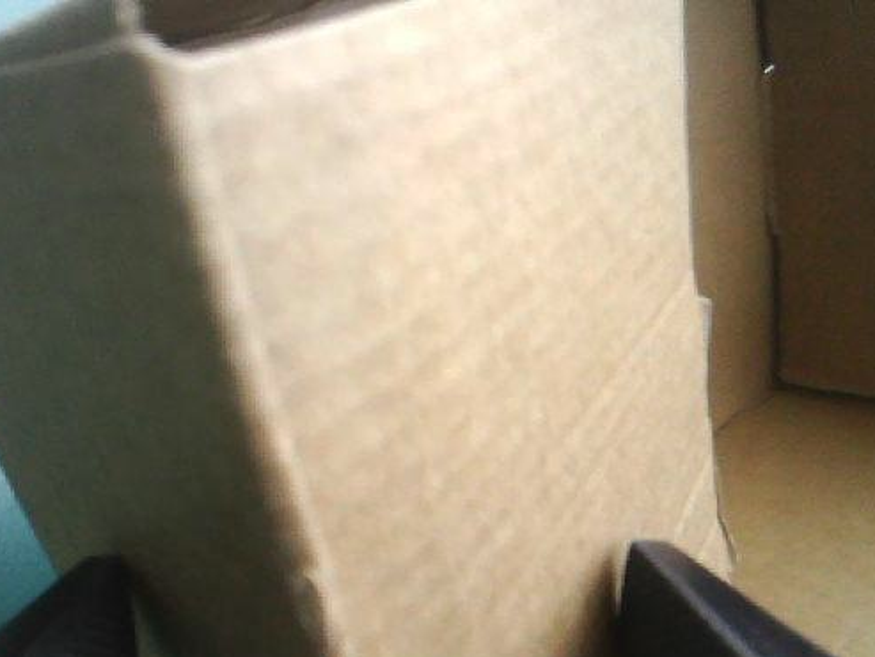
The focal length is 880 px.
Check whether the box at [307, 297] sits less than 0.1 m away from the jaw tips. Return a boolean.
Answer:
True
